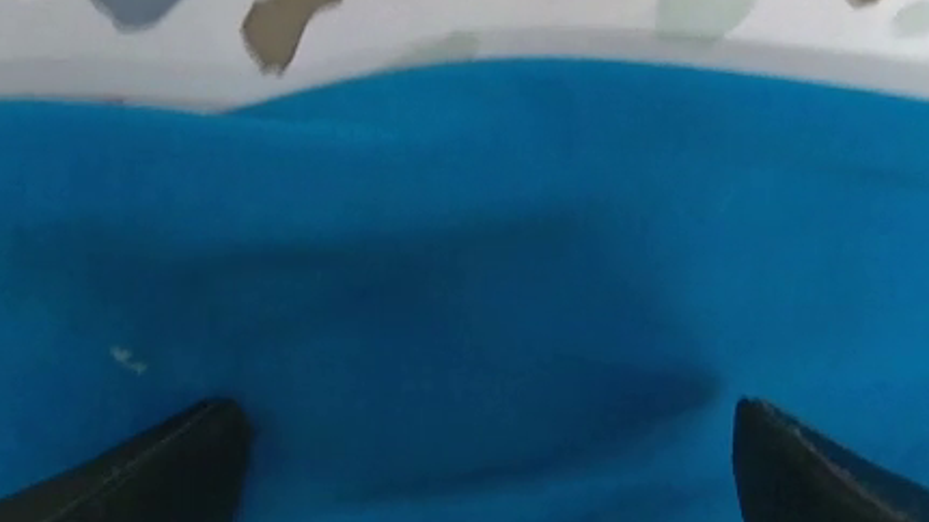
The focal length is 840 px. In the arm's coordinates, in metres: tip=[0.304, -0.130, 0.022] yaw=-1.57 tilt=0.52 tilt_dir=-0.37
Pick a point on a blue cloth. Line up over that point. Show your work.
Blue cloth: at (486, 292)
Spot straight below the gripper: (477, 392)
Gap right in the image ≈ 0.002 m
Gap up in the image ≈ 0.019 m
Image right, in the arm's axes = (cos(yaw), sin(yaw)) = (cos(-1.57), sin(-1.57)) = (0.001, -1.000)
Image up, in the arm's axes = (-sin(yaw), cos(yaw)) = (1.000, 0.001)
Move = gap right * image right + gap up * image up = 0.002 * (0.001, -1.000) + 0.019 * (1.000, 0.001) = (0.019, -0.002) m
Target = tip + move = (0.304, -0.130) + (0.019, -0.002) = (0.323, -0.132) m
Length of the move = sqrt(0.019^2 + (-0.002)^2) = 0.019 m
Lined up already (within 0.02 m)? 0.019 < 0.02, so yes
